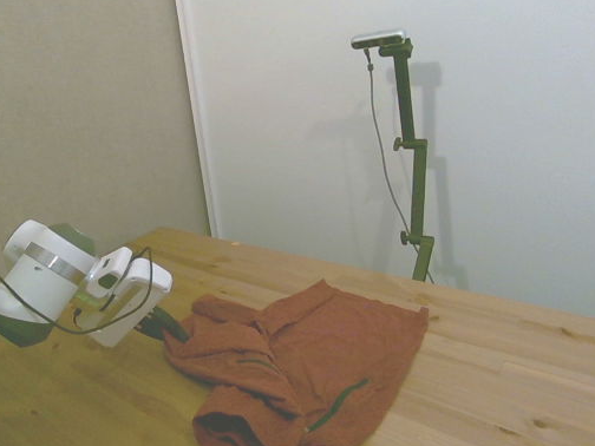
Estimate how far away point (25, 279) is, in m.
0.64
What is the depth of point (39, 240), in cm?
67.1
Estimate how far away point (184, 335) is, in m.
0.83
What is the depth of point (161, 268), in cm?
78.3
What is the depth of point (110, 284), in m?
0.75
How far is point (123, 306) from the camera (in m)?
0.79
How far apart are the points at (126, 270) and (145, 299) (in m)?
0.06
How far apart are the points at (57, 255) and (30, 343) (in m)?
0.13
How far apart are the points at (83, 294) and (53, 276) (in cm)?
11.4
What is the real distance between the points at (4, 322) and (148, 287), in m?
0.22
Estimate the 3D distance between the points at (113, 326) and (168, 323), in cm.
9.6
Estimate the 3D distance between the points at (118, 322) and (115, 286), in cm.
9.3
